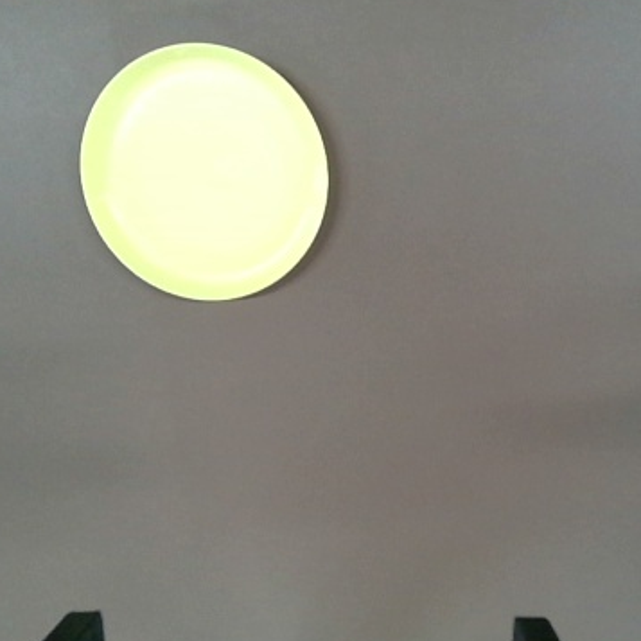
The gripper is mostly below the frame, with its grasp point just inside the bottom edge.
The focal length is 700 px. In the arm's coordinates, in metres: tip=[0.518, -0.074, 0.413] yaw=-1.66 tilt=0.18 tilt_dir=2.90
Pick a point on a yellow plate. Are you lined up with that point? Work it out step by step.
Yellow plate: pixel (203, 149)
Where the gripper would land: (357, 306)
Error right in the image ≈ -0.115 m
Error up in the image ≈ 0.122 m
Image right, in the arm's axes = (cos(yaw), sin(yaw)) = (cos(-1.66), sin(-1.66)) = (-0.089, -0.996)
Image up, in the arm's axes = (-sin(yaw), cos(yaw)) = (0.996, -0.089)
Move = error right × image right + error up × image up = -0.115 × (-0.089, -0.996) + 0.122 × (0.996, -0.089) = (0.132, 0.104) m
Goal = tip + move = (0.518, -0.074) + (0.132, 0.104) = (0.650, 0.030) m
Length of the move = √(0.132² + 0.104²) = 0.168 m
Lined up (within 0.02 m)? 0.168 ≥ 0.02, so no
